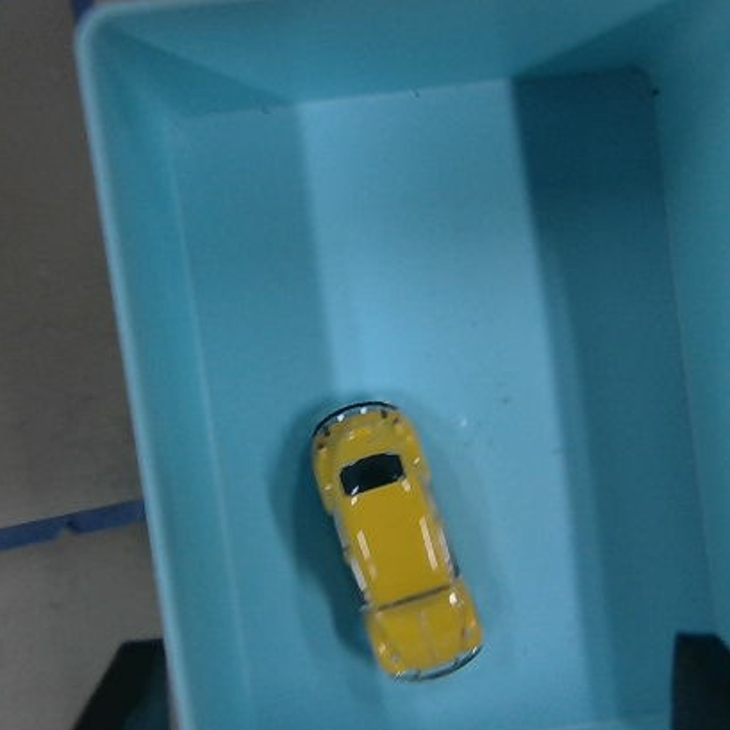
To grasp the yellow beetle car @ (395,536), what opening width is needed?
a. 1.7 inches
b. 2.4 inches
a
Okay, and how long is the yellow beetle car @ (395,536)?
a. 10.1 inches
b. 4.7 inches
b
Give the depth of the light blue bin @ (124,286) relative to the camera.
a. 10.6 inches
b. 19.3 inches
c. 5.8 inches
a
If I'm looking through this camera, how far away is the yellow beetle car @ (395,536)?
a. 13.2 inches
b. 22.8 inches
a
